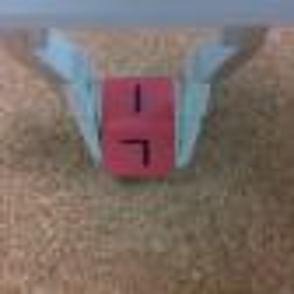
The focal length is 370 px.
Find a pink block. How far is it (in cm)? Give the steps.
Location: (138, 134)
Edge pixels: (138, 78), (138, 173)
Apparent size = 173 - 78 = 95 px
Real size ~ 4.9 cm
Distance = focal length * real size / apparent size = 370 * 4.9 / 95 = 19.1 cm
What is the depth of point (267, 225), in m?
0.19
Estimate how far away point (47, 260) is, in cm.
17.5
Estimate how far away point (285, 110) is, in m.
0.24
